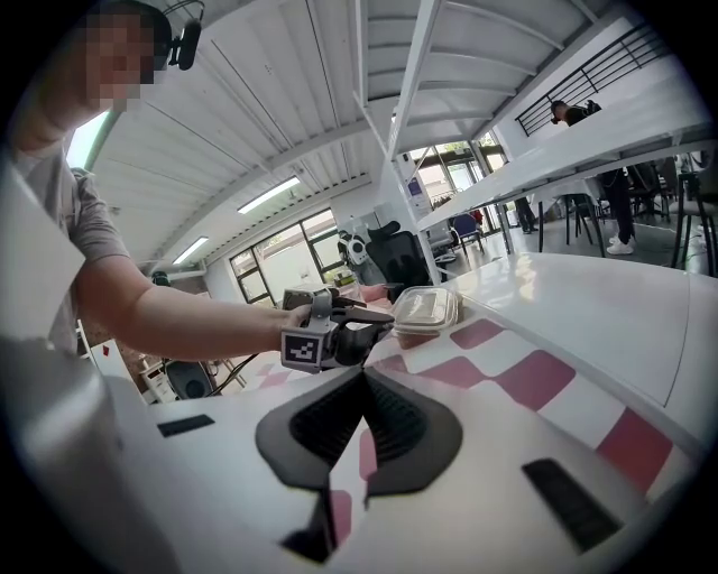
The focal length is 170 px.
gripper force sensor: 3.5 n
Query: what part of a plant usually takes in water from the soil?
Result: the roots usually take in water from the soil.
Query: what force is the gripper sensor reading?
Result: the gripper force sensor reads 3.5 n.
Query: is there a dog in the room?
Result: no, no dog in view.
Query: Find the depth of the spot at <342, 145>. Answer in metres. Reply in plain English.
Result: 2.394 m.
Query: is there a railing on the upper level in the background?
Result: yes, there's a dark railing up on the right side.
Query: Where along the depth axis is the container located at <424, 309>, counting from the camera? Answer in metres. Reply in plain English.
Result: It's about 0.332 m away.
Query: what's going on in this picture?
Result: someone wearing a headset is using a hand-held gripper near a clear plastic container on a table with a red and white checkered pattern, in a bright room with chairs and other people behind.
